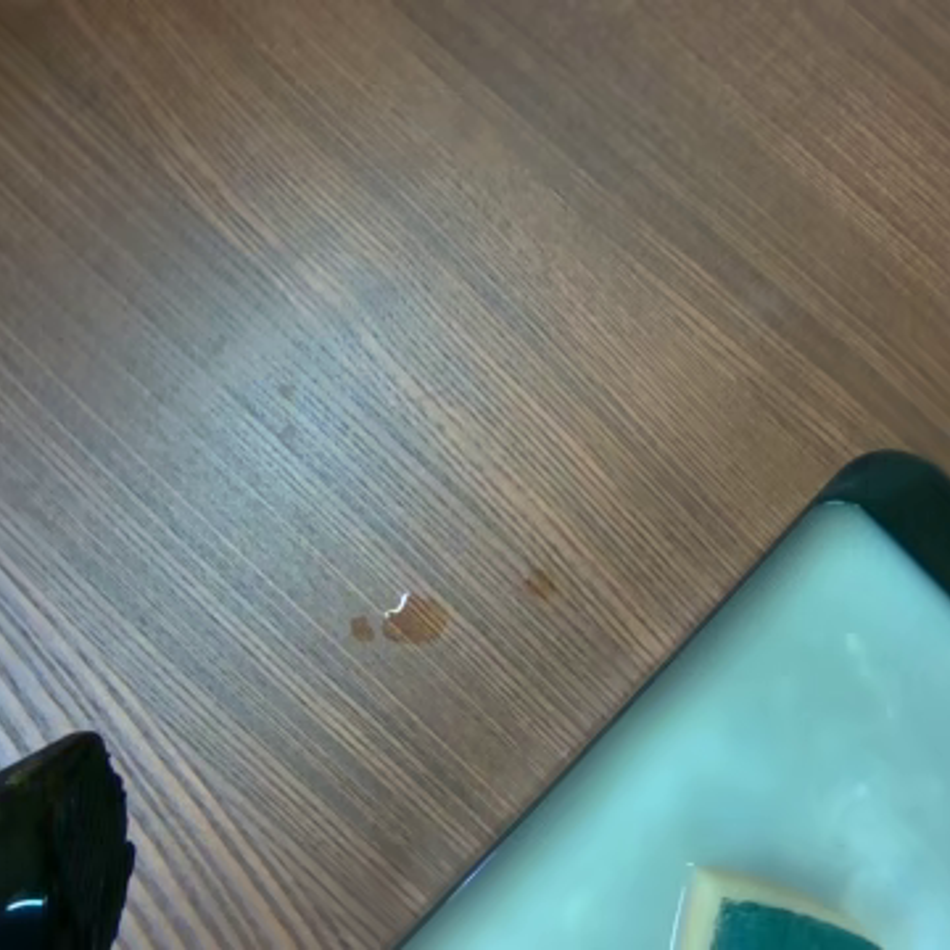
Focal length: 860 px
- Where does the green sponge sit laterally compared with the fingertips?
- 53 millimetres to the right
- In gripper-forward terms, how far away is the green sponge from the tips?
- approximately 93 millimetres
